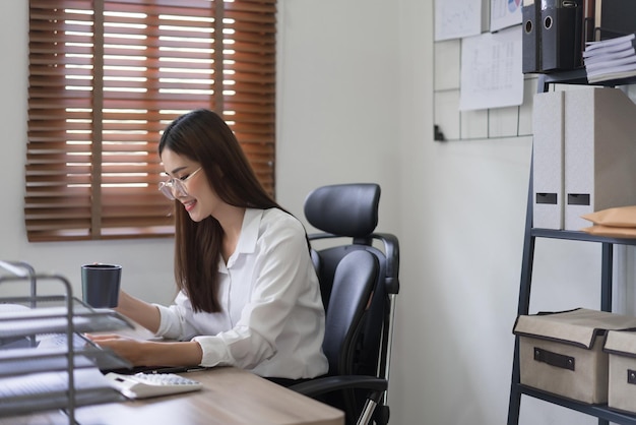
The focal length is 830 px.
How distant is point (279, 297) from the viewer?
2.07m

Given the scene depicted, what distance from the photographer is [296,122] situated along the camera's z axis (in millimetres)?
3295

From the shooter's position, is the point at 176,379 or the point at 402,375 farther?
the point at 402,375

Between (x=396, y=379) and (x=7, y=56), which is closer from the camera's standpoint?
(x=7, y=56)

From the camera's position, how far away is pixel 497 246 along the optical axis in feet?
9.72

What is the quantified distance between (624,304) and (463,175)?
34.2 inches

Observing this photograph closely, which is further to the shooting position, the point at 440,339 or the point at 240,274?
the point at 440,339

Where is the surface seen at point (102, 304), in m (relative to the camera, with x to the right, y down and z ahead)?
(-0.49, 0.21, 1.88)

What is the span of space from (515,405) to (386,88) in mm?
1565

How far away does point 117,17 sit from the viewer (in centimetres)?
295

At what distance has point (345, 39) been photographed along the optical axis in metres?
3.38

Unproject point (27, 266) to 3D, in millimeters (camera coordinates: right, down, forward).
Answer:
(-549, 103, 1570)

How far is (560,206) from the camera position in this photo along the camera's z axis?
2188 millimetres

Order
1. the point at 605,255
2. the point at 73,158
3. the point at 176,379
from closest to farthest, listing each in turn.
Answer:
the point at 176,379, the point at 605,255, the point at 73,158

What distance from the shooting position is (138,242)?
300cm

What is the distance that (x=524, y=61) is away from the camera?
7.29 ft

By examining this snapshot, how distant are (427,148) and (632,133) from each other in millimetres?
1205

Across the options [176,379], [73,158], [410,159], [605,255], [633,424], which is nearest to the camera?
[176,379]

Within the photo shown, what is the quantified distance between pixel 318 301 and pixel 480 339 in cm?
100

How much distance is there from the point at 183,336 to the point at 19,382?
122 cm

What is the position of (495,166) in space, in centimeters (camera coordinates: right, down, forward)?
(63, -16, 296)

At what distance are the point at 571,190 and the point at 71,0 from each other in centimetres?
181

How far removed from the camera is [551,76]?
2256 mm
